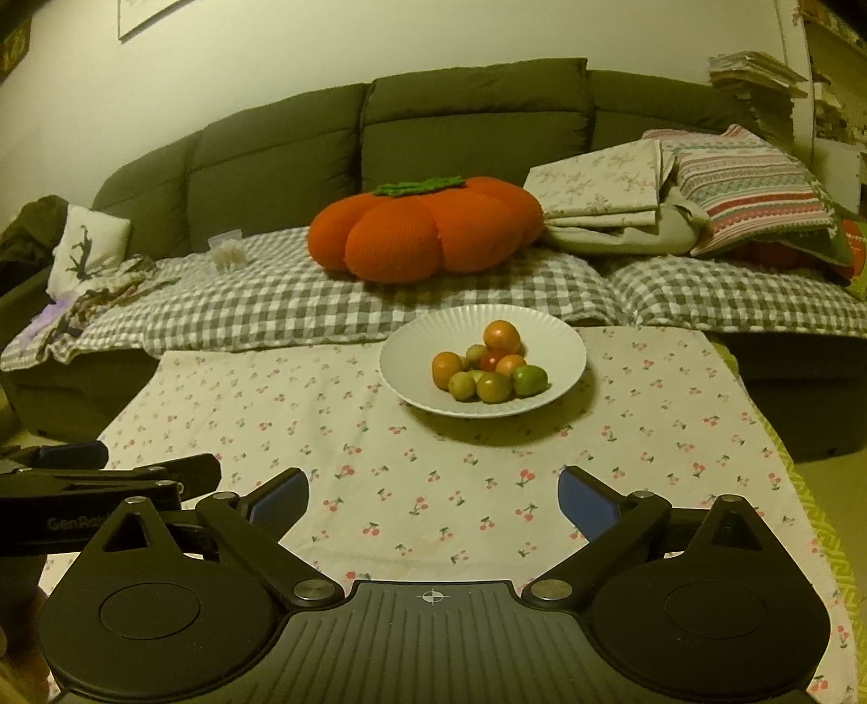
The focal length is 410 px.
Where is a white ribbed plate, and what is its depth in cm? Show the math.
Pixel: (555, 345)
Edges: (380, 368), (585, 354)
Size in pixels = √((585 − 380)² + (368 − 354)²) = 205 px
Real size ≈ 21.2 cm
Distance from the camera = focal length × real size ÷ size in pixels = 410 × 21.2 ÷ 205 = 42.4 cm
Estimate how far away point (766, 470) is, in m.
0.262
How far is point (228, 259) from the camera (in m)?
0.721
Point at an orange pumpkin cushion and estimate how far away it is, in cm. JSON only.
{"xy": [399, 233], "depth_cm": 49.4}
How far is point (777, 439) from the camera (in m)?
0.283
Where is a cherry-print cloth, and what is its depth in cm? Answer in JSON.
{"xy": [416, 495], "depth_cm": 32.2}
